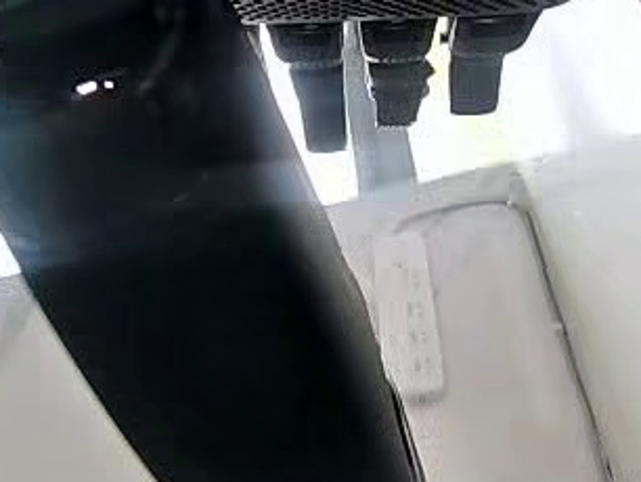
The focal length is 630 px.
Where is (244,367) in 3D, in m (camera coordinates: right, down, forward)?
(-0.008, 0.013, 0.066)

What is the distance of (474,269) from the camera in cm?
74.1

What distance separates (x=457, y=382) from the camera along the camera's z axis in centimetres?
69.1

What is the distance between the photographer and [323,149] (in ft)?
0.561

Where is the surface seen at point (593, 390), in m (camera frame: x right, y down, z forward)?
(0.242, 0.131, 0.579)

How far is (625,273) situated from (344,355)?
338mm

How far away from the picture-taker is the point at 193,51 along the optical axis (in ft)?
0.180

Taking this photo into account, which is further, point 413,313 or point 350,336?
point 413,313

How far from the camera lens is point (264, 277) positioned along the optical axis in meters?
0.062

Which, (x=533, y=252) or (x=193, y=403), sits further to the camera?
(x=533, y=252)

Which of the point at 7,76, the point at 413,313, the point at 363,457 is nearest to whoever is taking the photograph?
the point at 7,76

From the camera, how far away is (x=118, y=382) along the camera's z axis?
0.065 m

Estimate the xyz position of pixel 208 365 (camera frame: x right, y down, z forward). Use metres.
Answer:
(-0.012, 0.013, 0.065)

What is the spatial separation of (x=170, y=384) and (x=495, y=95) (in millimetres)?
118

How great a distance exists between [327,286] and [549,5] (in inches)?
1.93

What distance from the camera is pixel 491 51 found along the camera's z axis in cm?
13.9

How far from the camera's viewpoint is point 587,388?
627 mm

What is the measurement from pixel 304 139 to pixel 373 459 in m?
0.109

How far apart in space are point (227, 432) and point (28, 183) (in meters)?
0.033

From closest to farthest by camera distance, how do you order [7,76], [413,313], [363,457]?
[7,76]
[363,457]
[413,313]

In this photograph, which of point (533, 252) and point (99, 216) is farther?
point (533, 252)

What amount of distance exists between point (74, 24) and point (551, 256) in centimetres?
65.2

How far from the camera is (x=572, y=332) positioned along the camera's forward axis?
2.085 feet
